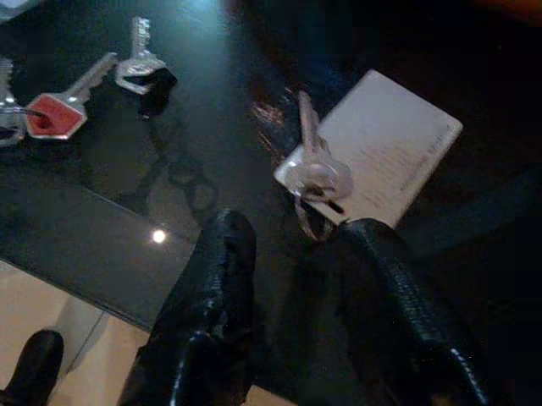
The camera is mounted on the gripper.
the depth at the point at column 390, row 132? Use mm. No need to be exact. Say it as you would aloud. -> one hundred sixty-three millimetres
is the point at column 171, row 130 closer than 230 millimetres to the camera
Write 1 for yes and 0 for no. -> 1
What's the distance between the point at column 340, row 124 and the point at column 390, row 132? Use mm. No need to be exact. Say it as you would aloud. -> twenty-five millimetres
